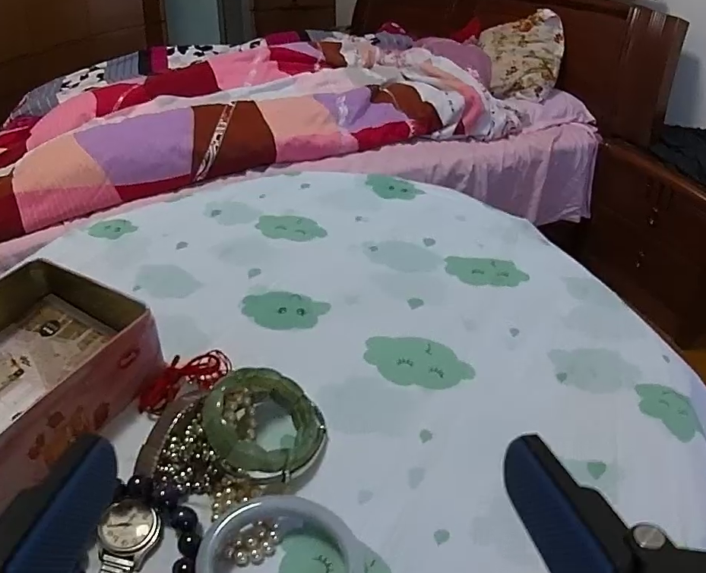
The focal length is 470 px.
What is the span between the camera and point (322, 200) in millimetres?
480

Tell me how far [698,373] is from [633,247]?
1.447 ft

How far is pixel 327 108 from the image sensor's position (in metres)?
1.082

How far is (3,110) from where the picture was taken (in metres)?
2.372

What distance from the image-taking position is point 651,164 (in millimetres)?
1167

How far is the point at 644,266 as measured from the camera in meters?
1.247

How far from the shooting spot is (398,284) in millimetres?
364

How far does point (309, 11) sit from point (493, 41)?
2.137 m

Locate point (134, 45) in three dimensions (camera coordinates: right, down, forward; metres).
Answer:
(-1.471, -1.706, 2.668)

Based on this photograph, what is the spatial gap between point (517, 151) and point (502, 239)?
0.906 meters

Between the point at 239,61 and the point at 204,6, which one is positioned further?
the point at 204,6

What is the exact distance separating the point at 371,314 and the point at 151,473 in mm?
187

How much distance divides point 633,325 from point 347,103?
96.5cm

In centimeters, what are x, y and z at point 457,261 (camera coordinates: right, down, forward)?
(8.9, -2.2, 38.9)

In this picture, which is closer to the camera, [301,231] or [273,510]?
[273,510]

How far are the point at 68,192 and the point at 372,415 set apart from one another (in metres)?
0.805

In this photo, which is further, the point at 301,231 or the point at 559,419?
the point at 301,231

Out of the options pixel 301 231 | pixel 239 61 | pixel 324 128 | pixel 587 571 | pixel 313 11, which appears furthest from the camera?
pixel 313 11

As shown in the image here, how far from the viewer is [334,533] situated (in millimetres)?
187

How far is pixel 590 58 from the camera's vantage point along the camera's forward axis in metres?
1.324

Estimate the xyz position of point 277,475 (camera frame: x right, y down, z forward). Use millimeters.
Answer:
(-36, 93, 214)

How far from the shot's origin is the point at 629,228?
4.159 feet

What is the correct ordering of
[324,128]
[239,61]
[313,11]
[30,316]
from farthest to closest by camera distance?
[313,11], [239,61], [324,128], [30,316]
